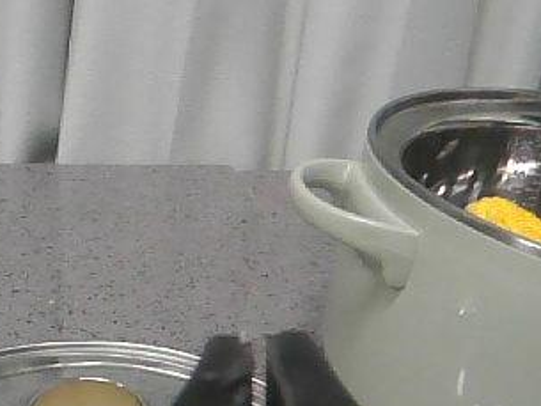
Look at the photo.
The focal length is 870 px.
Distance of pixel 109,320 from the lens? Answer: 480 mm
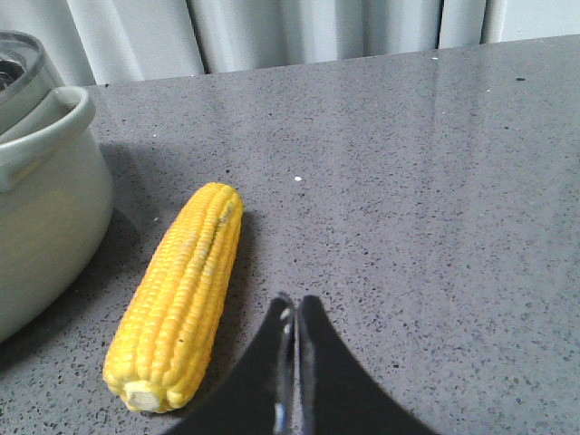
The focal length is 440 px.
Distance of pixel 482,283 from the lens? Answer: 267 mm
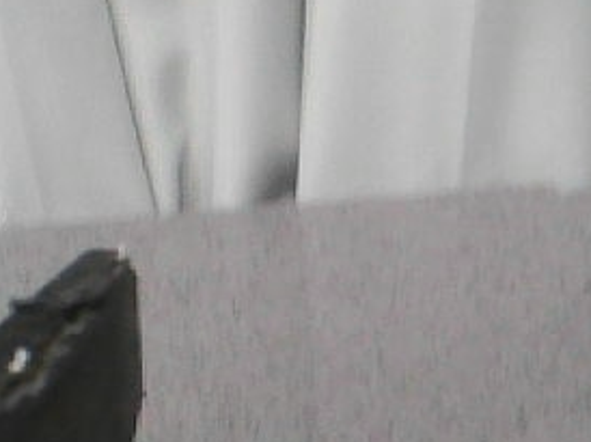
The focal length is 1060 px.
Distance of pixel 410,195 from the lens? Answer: 567 mm
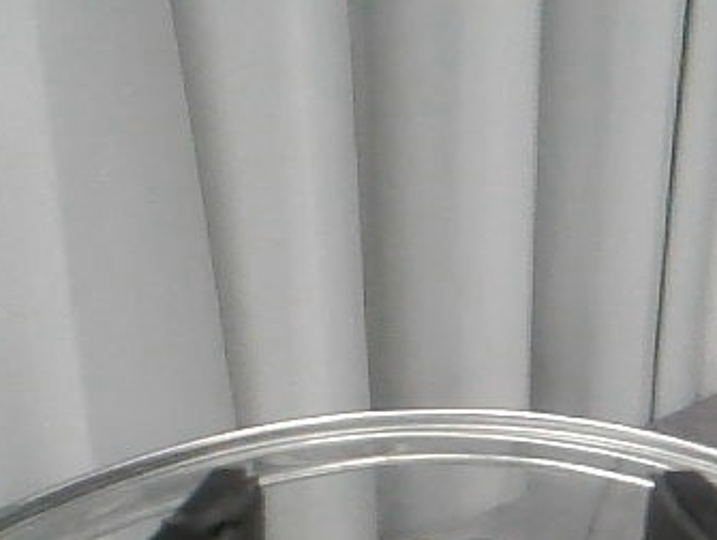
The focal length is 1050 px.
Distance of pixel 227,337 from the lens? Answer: 495 mm
